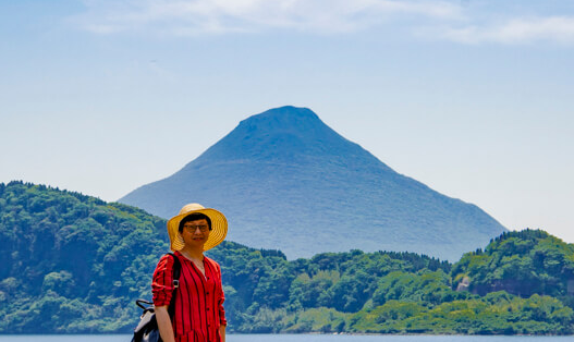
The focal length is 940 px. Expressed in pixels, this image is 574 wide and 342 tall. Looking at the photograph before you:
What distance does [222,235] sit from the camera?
8440 mm

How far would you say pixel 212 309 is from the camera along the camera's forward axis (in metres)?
7.96

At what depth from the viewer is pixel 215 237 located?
27.9 ft

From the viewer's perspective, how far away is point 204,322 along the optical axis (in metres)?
7.89

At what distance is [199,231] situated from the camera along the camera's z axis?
7.81 m
